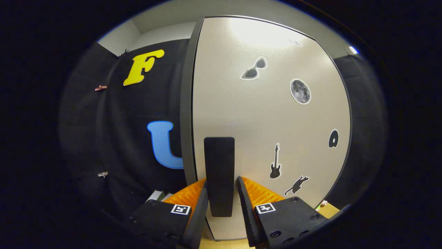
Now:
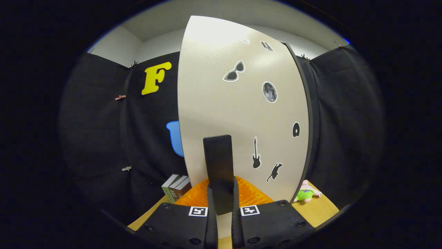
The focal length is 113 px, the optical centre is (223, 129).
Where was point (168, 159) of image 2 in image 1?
[148, 167]
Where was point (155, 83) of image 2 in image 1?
[141, 72]
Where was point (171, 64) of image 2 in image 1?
[164, 52]
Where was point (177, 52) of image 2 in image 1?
[175, 41]
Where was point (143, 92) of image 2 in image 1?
[125, 83]
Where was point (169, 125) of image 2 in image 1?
[151, 125]
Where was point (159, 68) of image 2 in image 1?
[149, 56]
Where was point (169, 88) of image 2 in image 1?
[156, 79]
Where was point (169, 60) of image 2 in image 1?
[162, 48]
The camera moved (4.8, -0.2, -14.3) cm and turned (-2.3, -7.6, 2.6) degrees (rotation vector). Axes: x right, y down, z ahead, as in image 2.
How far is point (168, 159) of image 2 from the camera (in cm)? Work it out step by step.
Match in image 1: (148, 167)
Lens distortion: too large to triangulate
Depth by eye ≈ 71.9 cm
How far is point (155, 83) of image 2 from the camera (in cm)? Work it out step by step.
Match in image 1: (141, 72)
Lens distortion: too large to triangulate
Depth by eye ≈ 69.0 cm
